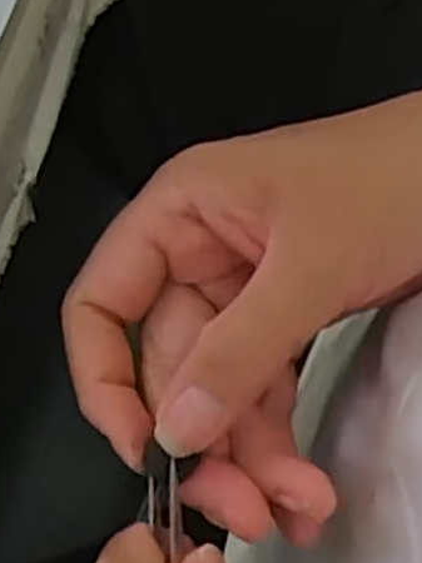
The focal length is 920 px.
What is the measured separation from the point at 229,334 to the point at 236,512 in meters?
0.05

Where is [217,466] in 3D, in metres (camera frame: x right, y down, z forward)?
(0.001, 0.051, 0.262)

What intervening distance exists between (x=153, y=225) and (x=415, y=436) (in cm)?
9.3

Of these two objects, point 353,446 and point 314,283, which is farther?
point 353,446

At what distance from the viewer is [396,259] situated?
0.26 m

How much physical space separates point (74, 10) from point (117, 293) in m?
0.12

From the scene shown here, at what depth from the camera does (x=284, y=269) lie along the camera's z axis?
0.25 m

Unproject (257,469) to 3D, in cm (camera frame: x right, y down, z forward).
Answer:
(1.2, 5.2, 26.2)

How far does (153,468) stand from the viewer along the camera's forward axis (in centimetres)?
25.6

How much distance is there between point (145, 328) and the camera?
0.28 m

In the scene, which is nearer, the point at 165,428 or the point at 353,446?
the point at 165,428

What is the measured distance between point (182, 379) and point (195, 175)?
0.200ft

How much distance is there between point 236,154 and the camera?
27.7 cm

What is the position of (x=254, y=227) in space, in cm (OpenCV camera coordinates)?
(1.3, -1.6, 27.0)

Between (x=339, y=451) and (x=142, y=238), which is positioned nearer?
(x=142, y=238)

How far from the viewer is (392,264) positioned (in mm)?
257

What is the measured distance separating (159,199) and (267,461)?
80 mm

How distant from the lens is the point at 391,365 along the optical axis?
0.29 metres

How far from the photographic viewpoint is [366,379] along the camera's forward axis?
1.001 feet

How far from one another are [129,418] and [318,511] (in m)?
0.06

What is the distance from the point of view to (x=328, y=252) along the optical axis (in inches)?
10.04
